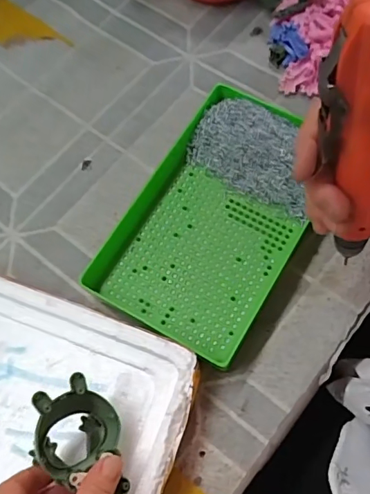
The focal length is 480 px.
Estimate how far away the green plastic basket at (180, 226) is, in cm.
44.3
